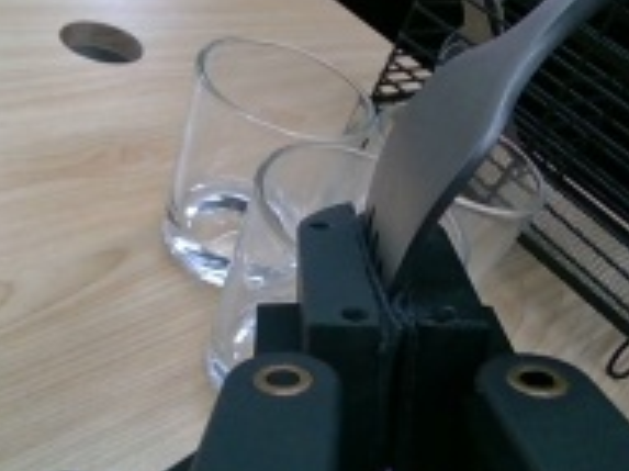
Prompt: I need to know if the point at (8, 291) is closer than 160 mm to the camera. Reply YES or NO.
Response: NO

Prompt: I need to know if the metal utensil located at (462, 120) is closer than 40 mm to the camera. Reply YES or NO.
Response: NO

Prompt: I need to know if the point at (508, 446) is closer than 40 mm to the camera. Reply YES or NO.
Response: NO

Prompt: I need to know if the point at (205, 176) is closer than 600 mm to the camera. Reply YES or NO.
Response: YES

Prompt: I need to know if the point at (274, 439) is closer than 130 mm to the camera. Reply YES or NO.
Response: YES

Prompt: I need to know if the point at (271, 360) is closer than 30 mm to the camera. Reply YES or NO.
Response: NO

